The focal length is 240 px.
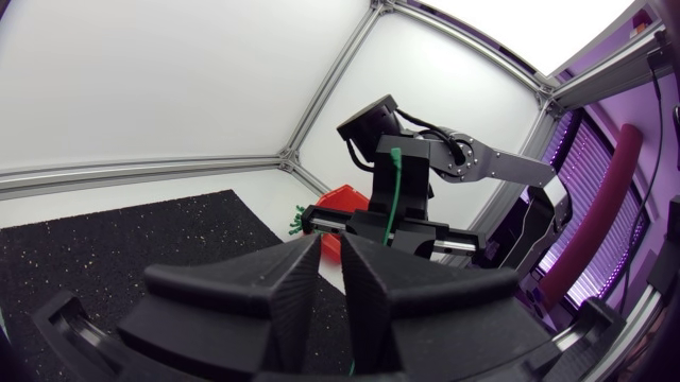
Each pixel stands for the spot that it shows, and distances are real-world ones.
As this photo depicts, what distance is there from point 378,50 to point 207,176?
0.708m

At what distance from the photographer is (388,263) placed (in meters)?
0.059

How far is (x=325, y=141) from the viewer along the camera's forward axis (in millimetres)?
897

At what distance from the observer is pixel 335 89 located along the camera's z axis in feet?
2.835

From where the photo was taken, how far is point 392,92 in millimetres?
781

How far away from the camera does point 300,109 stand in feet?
2.812

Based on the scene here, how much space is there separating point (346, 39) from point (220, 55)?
50.9 centimetres

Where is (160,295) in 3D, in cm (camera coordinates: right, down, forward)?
(-3.5, 2.5, 3.6)

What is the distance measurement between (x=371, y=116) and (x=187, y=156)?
0.518m

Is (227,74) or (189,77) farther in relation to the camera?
(227,74)

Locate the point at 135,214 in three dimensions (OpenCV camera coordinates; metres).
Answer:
(-0.350, 0.076, 0.325)

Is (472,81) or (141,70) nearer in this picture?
(141,70)

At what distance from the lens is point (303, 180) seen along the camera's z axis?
909 mm

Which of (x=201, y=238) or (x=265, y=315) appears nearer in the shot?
(x=265, y=315)

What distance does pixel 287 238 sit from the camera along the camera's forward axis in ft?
1.845

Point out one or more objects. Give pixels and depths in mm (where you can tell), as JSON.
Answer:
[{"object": "red box", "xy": [345, 202], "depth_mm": 745}, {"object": "tie", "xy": [396, 160]}]

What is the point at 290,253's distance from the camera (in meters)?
0.069

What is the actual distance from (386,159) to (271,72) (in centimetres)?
56.4
